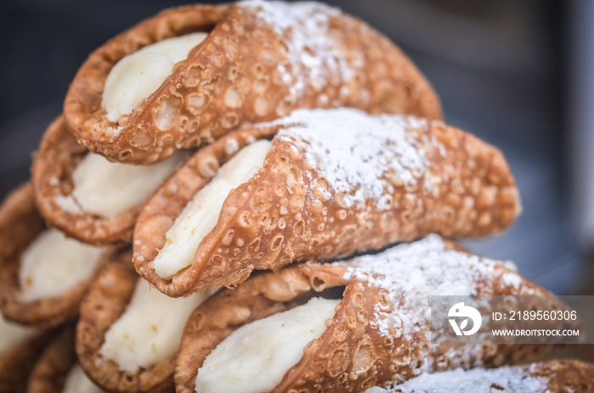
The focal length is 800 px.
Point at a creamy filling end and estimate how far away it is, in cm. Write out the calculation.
Position in the image: (206, 210)
Edge pixels: (157, 272), (260, 140)
Apparent span = √((260 - 157)² + (272 - 140)²) = 167 px
Real span ≈ 4.4 cm
Distance = focal length × real span / apparent span = 800 × 4.4 / 167 = 21.1 cm
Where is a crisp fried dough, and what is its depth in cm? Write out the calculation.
Position in the image: (327, 204)
Edge pixels: (137, 234), (507, 163)
Apparent span = √((507 - 137)² + (234 - 163)²) = 377 px
Real span ≈ 10.7 cm
Distance = focal length × real span / apparent span = 800 × 10.7 / 377 = 22.7 cm
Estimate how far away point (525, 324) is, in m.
0.24
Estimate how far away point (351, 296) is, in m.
0.21
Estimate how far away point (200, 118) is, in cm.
22.3
